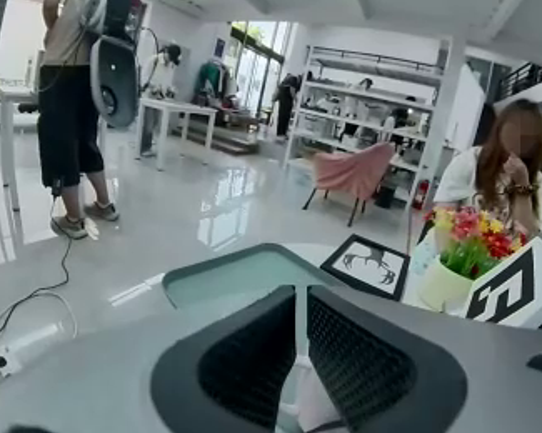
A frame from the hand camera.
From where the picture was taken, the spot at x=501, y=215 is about 0.75 meters away.
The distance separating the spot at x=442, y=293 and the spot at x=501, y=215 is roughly 0.70 meters.
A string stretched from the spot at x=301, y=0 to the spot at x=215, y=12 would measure 1.89 meters.
